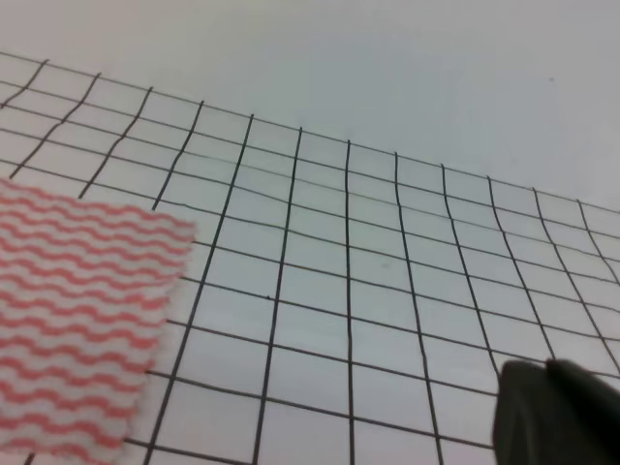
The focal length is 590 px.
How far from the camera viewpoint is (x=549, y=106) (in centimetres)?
54.0

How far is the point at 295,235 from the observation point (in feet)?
1.417

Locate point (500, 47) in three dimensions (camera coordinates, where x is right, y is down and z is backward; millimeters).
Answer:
(172, -173, -509)

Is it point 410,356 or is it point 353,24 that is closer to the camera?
point 410,356

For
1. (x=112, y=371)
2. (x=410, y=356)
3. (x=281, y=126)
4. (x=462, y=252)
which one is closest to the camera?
(x=112, y=371)

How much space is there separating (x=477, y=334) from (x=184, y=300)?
0.637 ft

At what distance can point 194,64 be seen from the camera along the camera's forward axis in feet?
1.762

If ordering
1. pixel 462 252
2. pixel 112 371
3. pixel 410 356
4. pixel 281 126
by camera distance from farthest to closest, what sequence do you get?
pixel 281 126
pixel 462 252
pixel 410 356
pixel 112 371

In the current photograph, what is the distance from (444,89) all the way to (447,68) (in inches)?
0.78

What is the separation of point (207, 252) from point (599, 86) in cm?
38.2

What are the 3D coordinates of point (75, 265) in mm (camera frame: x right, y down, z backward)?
(-131, 9, -345)

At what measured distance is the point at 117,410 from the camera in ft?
0.896

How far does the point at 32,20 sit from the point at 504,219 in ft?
1.488

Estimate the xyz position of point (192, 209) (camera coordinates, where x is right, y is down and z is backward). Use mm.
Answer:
(-77, -29, -424)

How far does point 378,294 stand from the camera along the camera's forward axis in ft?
1.319

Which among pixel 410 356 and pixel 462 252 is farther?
pixel 462 252

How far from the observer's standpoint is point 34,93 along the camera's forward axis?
49.5 centimetres

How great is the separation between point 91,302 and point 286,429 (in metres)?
0.127

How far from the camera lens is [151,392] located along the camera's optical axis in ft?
0.940

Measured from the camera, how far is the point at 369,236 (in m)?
0.457

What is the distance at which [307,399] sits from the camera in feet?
1.023

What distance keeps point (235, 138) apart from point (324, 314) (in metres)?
0.221
